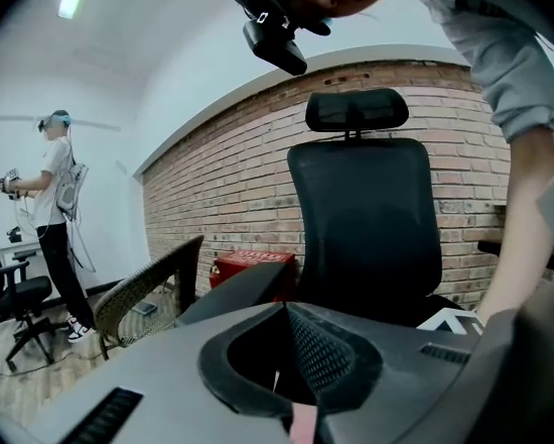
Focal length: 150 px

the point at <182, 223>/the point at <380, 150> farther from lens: The point at <182, 223>
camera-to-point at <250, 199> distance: 34.9 inches
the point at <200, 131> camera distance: 42.3 inches
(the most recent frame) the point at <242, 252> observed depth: 34.0 inches
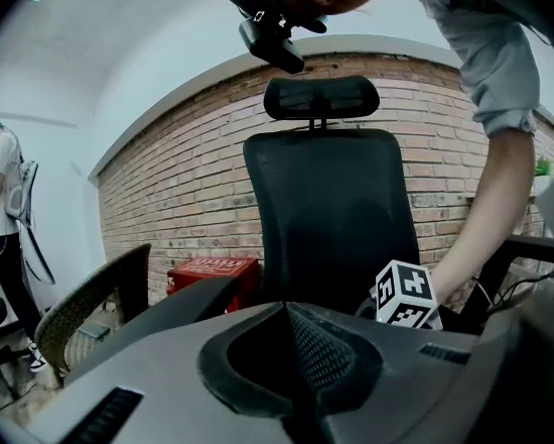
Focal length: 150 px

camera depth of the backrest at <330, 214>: 16.5 inches
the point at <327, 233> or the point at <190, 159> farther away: The point at <190, 159>
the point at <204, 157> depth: 28.9 inches
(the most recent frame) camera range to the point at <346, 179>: 17.1 inches
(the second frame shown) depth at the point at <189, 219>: 31.5 inches
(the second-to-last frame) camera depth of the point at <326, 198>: 19.7 inches
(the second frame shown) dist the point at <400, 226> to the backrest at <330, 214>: 8.8 inches
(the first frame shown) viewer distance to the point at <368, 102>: 16.4 inches
